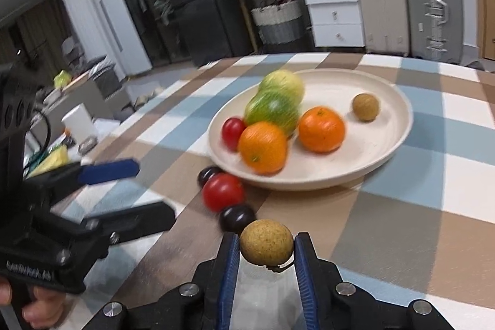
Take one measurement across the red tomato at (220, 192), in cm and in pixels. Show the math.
True size ≈ 3.6 cm
Endpoints: (202, 200), (241, 184)
Apparent size = √((241 - 202)² + (200 - 184)²) = 42 px
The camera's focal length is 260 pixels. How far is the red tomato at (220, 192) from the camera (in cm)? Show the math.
Distance = focal length · true size / apparent size = 260 · 3.6 / 42 = 22.3 cm
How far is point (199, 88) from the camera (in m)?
0.492
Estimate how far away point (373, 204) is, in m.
0.193
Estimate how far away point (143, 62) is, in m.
3.327
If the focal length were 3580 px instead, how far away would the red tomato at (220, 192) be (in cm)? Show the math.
Distance = focal length · true size / apparent size = 3580 · 3.6 / 42 = 306.9 cm
